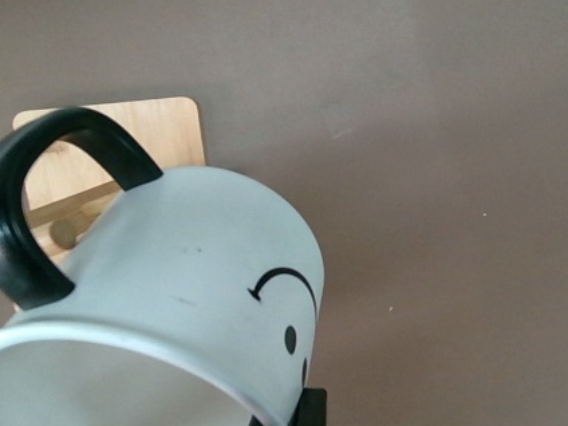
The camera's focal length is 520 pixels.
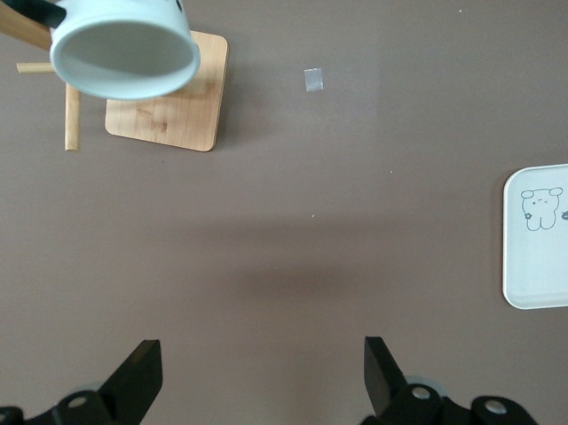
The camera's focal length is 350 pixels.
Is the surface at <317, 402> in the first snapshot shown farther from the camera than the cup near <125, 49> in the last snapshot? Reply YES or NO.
NO
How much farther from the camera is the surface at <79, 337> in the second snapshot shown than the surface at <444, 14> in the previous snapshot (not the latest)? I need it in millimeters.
102 millimeters
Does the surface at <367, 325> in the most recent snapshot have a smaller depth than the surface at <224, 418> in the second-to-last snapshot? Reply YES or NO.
NO
